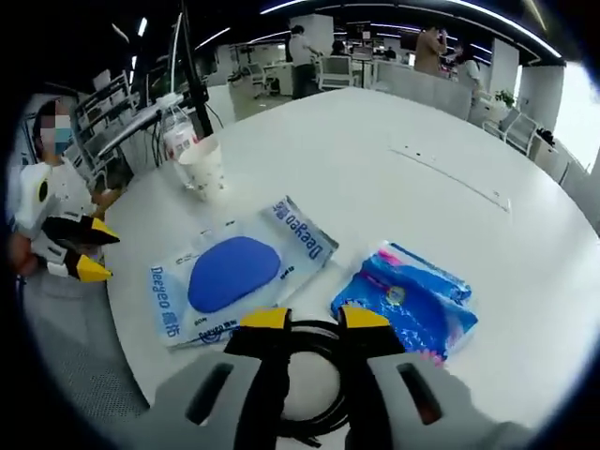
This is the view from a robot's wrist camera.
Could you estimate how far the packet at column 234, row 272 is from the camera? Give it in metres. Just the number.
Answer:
0.196
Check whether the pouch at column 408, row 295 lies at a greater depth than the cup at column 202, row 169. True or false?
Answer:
false
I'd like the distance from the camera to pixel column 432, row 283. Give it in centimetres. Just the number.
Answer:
17.0
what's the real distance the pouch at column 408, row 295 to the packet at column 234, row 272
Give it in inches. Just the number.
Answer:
7.0
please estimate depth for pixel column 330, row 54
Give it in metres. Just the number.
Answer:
2.106
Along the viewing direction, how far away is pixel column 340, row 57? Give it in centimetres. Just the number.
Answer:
197.3
